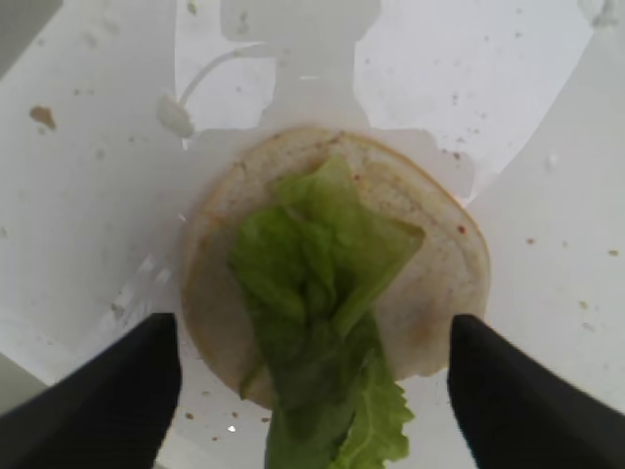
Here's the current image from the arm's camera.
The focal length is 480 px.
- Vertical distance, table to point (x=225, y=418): 0 inches
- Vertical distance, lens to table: 5 inches
